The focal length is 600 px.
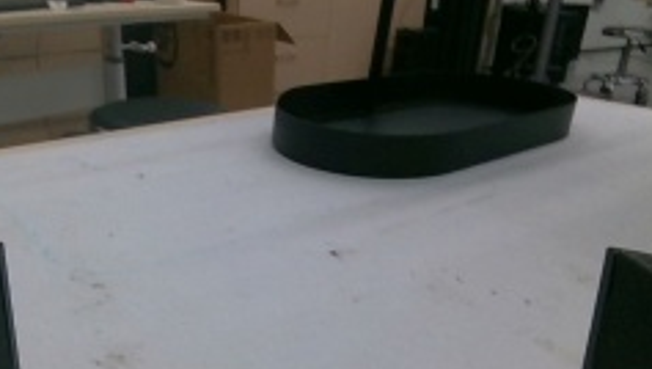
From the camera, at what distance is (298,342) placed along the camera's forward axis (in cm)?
22.6

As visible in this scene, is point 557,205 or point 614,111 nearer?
point 557,205

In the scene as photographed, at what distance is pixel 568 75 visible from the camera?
381.0 cm

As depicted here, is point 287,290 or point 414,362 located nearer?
point 414,362

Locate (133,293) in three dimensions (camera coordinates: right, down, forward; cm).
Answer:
(-8.4, 4.7, 24.8)

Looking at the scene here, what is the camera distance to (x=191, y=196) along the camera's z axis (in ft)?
1.171

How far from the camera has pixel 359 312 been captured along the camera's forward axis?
0.824ft

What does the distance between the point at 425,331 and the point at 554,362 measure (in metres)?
0.047

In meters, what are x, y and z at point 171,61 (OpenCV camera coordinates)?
(-0.649, -0.511, 2.485)

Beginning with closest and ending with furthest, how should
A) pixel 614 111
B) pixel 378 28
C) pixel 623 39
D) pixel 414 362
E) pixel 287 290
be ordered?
pixel 414 362 < pixel 287 290 < pixel 378 28 < pixel 614 111 < pixel 623 39

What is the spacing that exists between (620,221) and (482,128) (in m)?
0.111

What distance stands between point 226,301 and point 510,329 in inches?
4.57

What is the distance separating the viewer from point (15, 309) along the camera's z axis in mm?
227

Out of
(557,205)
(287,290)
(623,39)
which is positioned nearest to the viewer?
(287,290)

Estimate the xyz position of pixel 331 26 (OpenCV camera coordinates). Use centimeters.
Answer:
(1.2, -78.0, 308.2)

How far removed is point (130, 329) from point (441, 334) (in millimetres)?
123

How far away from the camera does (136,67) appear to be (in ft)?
8.092

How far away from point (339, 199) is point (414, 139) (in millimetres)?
71

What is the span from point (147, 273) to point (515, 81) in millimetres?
466

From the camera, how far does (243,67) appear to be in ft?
7.904

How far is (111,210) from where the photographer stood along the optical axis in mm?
327

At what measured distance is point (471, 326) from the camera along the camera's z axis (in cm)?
24.9
